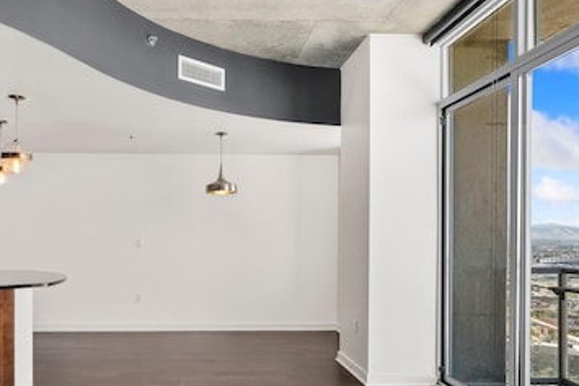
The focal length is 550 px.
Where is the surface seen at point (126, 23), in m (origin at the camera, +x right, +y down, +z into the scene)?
(-1.23, -1.26, 4.12)

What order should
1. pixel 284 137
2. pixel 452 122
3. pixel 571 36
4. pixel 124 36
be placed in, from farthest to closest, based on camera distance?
1. pixel 284 137
2. pixel 452 122
3. pixel 124 36
4. pixel 571 36

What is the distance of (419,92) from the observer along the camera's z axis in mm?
4990

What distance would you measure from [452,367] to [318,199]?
332 centimetres

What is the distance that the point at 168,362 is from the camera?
537cm

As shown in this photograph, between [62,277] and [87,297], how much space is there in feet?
10.5

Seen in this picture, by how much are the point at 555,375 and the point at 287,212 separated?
4.18 m

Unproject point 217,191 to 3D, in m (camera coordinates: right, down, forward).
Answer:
(-0.85, -0.01, 6.40)

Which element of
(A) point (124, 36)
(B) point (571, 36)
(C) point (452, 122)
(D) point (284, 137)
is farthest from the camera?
(D) point (284, 137)

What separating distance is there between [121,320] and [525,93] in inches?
214

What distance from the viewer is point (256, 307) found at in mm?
7348

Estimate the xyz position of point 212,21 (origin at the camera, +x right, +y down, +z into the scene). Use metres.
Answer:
(-0.63, -1.36, 4.53)

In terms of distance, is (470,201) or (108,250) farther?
(108,250)

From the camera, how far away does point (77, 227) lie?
7.04 meters

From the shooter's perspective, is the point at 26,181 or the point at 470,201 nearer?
the point at 470,201

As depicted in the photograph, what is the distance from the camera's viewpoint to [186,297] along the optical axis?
7.21m

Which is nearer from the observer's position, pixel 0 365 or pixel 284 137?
pixel 0 365

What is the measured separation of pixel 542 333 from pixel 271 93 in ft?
10.5

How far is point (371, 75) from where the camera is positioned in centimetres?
494

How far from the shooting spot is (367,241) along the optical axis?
484cm

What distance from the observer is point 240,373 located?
502 cm

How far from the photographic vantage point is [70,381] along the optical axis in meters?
4.53

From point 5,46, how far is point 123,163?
410 centimetres
